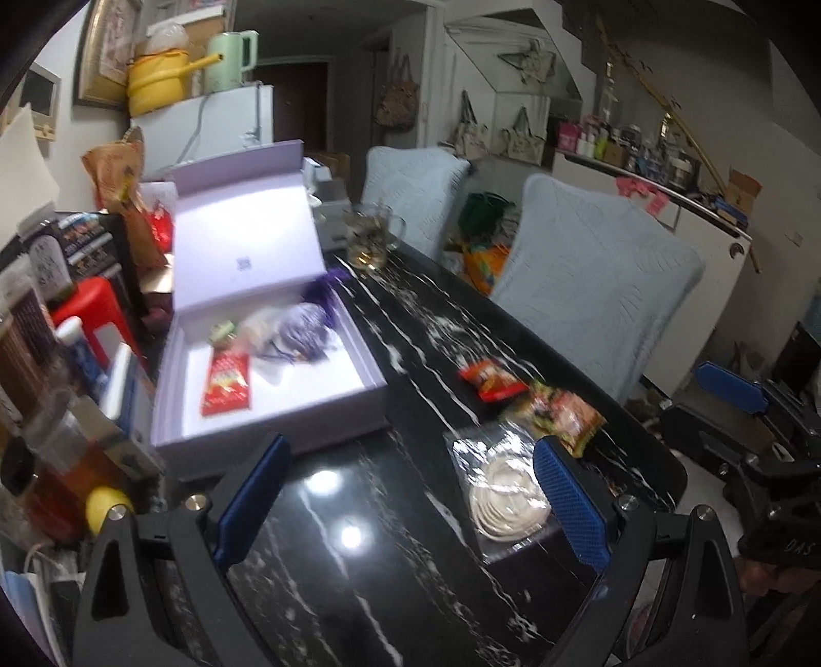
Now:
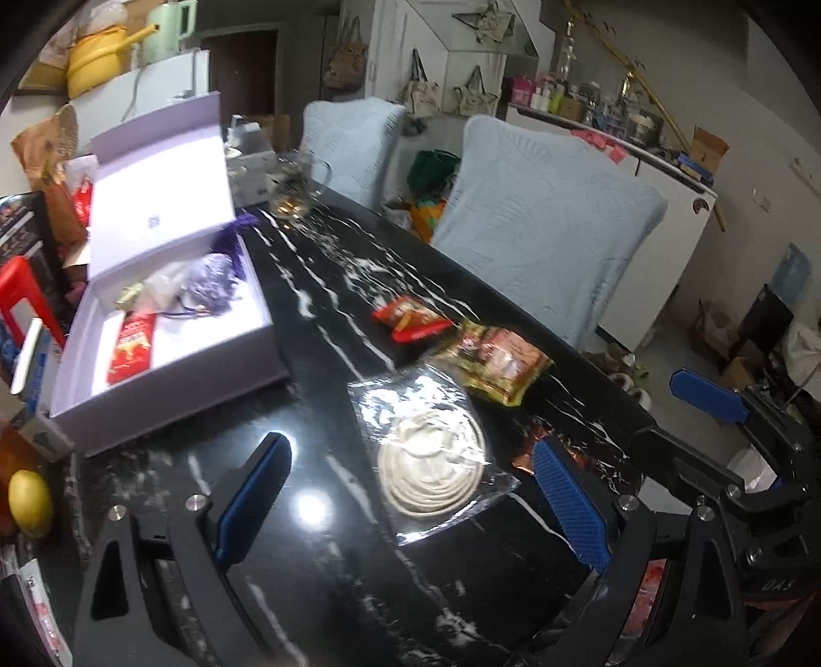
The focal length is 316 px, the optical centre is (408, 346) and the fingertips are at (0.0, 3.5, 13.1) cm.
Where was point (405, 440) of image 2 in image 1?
[492, 481]
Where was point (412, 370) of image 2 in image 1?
[495, 424]
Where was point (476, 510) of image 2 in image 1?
[543, 536]
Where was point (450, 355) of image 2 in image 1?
[527, 414]
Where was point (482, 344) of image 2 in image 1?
[551, 405]
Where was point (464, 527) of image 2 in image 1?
[533, 550]
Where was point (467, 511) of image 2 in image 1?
[537, 537]
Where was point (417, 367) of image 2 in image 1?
[500, 421]
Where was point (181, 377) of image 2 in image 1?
[287, 422]
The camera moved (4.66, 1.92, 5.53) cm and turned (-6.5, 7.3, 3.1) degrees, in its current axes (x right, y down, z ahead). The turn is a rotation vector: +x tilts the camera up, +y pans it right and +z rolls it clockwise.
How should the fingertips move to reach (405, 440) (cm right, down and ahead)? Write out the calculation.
Match in image 1: (492, 481)
Lens distortion: too large to triangulate
Depth by eye ≈ 20.9 cm
Right of the camera ≈ -0.2 cm
Down from the camera ≈ 6.4 cm
From the fingertips = (right, down, depth) - fingertips = (-0.2, 6.4, 20.9) - (0.0, 3.5, 13.1) = (-0.2, 2.9, 7.8) cm
Between the fingers? no
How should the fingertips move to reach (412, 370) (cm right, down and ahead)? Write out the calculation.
Match in image 1: (495, 424)
Lens distortion: too large to triangulate
Depth by eye ≈ 25.0 cm
Right of the camera = (x - centre x) · depth / focal length = (412 - 408) · 25.0 / 316 = 0.3 cm
Down from the camera = (y - centre y) · depth / focal length = (370 - 346) · 25.0 / 316 = 1.9 cm
From the fingertips = (right, down, depth) - fingertips = (0.3, 1.9, 25.0) - (0.0, 3.5, 13.1) = (0.3, -1.6, 11.9) cm
Between the fingers? no
